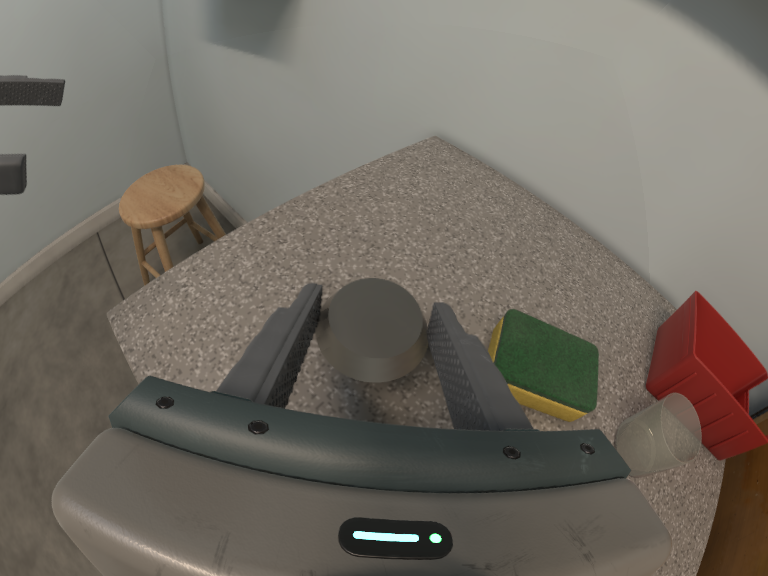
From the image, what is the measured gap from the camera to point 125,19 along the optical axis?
0.756 meters

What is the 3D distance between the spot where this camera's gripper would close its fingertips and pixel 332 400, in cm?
7.5

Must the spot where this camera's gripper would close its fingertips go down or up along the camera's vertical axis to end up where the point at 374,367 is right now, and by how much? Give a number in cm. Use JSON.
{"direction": "down", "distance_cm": 3.0}

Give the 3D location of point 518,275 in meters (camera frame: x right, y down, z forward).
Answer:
(0.139, -0.013, 0.331)

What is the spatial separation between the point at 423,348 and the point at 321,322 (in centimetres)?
6.3

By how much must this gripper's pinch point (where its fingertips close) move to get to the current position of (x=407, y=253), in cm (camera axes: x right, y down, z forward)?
(2.8, -4.8, 11.7)

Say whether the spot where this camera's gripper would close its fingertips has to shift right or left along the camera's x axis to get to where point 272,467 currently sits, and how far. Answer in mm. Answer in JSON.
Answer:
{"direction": "left", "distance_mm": 17}

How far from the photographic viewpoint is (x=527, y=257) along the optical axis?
35.0cm

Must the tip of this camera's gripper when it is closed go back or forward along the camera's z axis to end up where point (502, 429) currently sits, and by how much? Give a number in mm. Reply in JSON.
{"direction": "back", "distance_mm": 114}

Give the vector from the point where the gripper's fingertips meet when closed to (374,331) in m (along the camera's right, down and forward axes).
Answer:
(0.000, 0.010, -0.016)

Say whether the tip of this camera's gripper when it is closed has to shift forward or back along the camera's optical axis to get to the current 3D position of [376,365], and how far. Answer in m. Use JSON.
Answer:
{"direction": "back", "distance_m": 0.024}

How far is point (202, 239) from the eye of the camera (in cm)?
130.8

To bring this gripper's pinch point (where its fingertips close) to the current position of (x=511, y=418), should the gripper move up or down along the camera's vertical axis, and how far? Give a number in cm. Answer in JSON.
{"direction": "down", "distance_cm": 2.8}

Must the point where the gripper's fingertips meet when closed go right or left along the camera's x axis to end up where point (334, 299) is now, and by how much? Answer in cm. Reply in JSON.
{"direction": "left", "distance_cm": 2.5}

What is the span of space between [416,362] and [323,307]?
0.218 feet

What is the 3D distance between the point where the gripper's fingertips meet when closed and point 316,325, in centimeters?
3.8

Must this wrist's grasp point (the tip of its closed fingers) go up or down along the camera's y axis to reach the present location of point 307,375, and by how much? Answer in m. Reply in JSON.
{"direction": "down", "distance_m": 0.050}

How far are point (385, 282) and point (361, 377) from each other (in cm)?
6.2

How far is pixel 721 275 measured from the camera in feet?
0.916

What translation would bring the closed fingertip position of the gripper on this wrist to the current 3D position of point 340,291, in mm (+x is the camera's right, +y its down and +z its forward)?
(-22, -12, -3)
